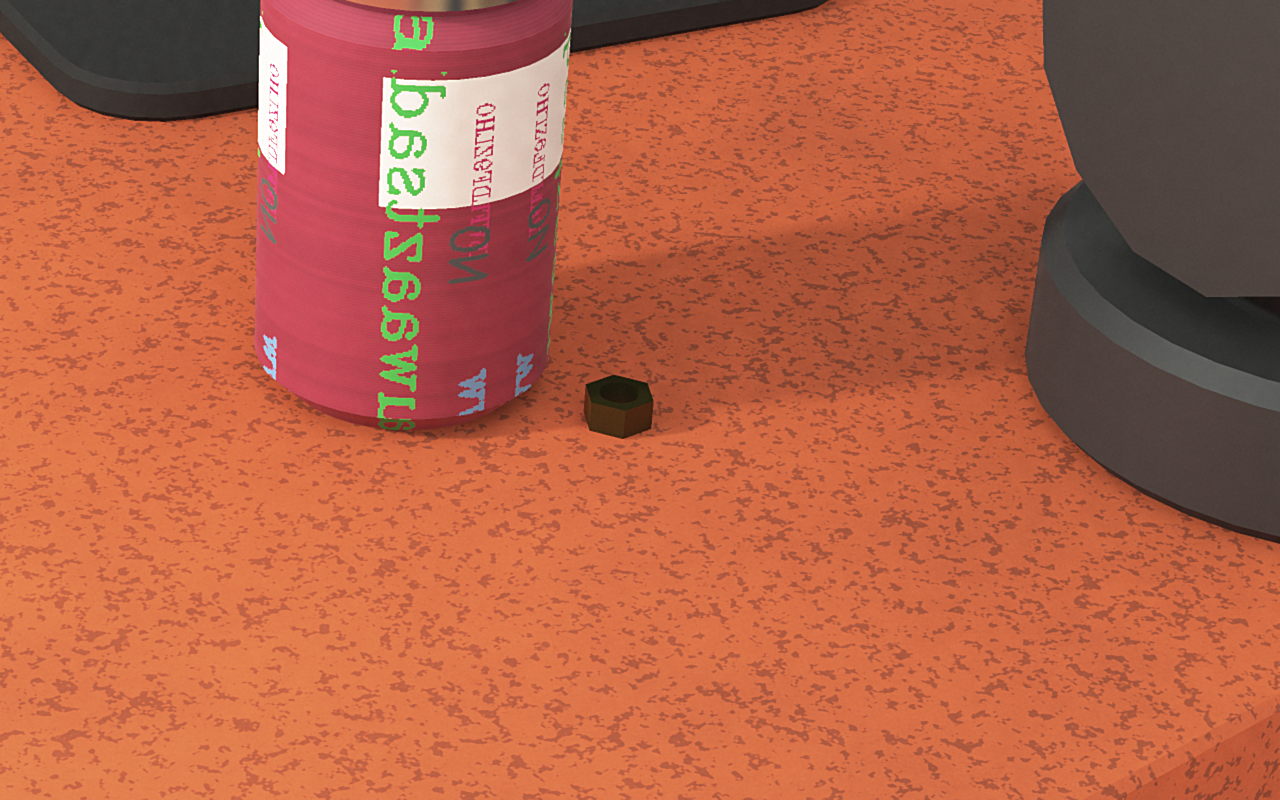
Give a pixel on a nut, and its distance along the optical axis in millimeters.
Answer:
[618, 406], 686 millimeters

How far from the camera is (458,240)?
66.0cm

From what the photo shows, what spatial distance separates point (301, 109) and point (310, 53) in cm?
1.3

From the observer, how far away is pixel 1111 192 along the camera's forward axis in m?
0.682

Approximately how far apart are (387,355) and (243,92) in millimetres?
155

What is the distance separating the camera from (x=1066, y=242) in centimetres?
70.2

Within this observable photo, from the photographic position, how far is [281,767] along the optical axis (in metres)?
0.584

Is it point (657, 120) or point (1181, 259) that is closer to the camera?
point (1181, 259)

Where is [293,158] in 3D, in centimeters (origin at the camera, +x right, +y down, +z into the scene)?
(-6.7, -4.7, 65.9)

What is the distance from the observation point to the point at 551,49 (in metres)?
0.655

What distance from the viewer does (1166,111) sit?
2.173ft

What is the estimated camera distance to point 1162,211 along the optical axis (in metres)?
0.670

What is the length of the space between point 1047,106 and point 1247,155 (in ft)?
0.658

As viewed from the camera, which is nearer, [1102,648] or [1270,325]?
[1102,648]

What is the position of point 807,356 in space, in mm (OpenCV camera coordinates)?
(36, -9, 724)

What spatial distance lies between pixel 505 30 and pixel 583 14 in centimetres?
20.6

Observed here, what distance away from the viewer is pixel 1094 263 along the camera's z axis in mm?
694
